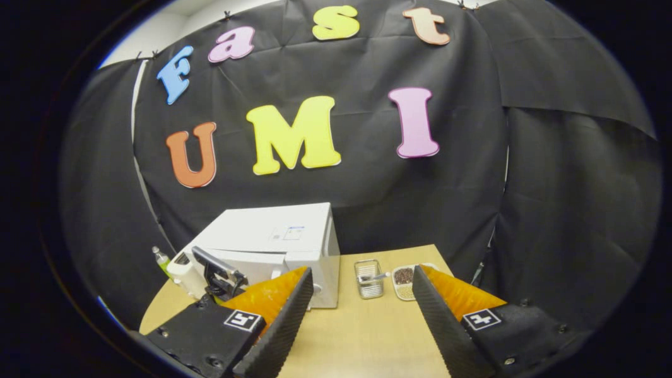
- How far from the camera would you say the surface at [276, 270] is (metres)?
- 0.408 metres
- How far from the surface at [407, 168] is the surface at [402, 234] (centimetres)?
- 33.4 centimetres
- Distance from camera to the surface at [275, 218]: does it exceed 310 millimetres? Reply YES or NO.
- YES
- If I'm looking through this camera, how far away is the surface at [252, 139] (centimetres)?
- 74.3 centimetres
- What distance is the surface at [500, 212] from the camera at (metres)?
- 0.755 metres
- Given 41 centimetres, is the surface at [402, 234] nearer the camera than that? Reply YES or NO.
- NO
